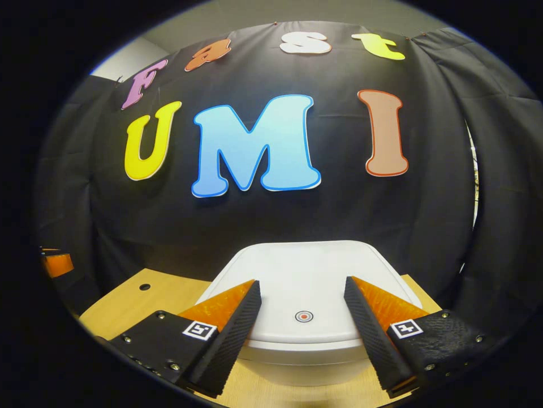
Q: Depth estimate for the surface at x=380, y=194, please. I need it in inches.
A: Around 17.5 in.
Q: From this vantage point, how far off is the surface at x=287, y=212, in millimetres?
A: Around 474 mm.
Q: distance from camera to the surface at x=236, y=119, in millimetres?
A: Around 452 mm.
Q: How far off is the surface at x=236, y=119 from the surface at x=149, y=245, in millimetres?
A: Around 616 mm.
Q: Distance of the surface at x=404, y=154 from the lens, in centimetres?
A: Around 41.3 cm.
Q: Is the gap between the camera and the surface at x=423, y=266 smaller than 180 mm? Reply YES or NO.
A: NO.
